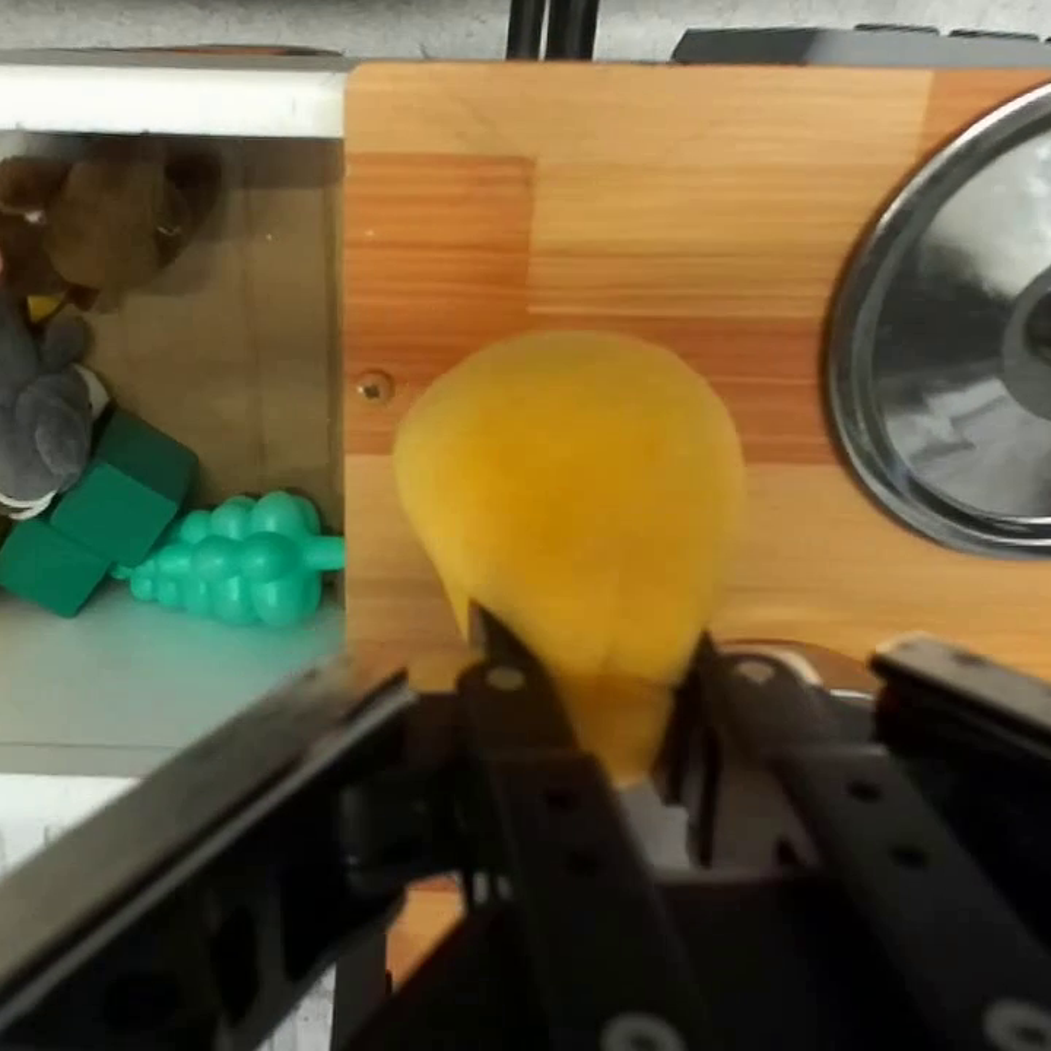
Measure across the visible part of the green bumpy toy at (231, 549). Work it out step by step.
True size ≈ 3.8 cm
Edge pixels: (226, 621), (235, 497)
Size in pixels = √((235 − 226)² + (621 − 497)²) = 124 px
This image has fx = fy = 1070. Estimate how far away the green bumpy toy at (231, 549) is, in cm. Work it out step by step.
Depth = focal length × true size ÷ size in pixels = 1070 × 3.8 ÷ 124 = 32.8 cm
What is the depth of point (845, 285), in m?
0.204
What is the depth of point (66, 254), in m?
0.279
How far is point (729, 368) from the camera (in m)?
0.216
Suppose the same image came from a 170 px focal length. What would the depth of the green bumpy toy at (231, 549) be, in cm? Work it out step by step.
Depth = focal length × true size ÷ size in pixels = 170 × 3.8 ÷ 124 = 5.2 cm
